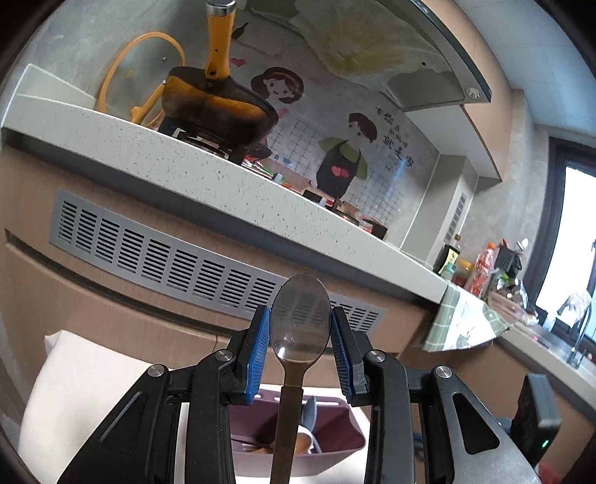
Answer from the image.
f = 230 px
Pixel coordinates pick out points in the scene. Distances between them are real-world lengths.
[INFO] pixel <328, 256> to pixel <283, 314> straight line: 7.6 inches
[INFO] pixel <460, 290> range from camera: 19.2 inches
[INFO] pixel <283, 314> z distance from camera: 4.8 inches
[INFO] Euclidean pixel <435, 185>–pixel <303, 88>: 32.9 inches
